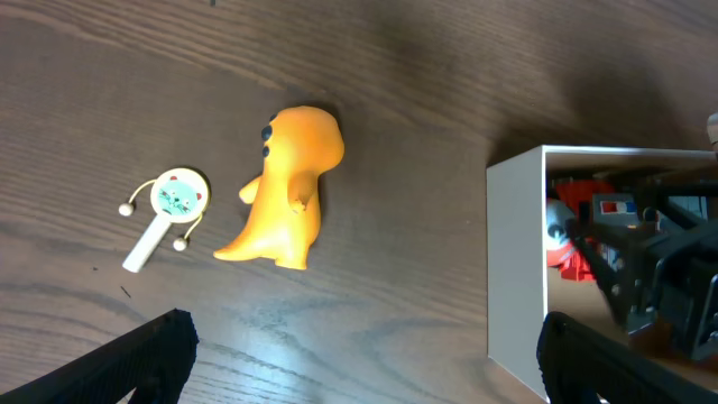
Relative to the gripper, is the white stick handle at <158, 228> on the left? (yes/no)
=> yes
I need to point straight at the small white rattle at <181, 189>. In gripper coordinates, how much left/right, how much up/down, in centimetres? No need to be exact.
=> left by 17 cm, then down by 6 cm
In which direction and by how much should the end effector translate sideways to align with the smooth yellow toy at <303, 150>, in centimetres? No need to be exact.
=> left by 5 cm
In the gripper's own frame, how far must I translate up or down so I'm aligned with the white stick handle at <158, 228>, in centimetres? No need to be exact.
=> down by 9 cm
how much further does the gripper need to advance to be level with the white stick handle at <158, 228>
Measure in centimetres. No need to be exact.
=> 21 cm
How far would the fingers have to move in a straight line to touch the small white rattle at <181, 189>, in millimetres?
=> 294 mm
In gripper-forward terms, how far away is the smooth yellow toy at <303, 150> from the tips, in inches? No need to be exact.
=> 8 in
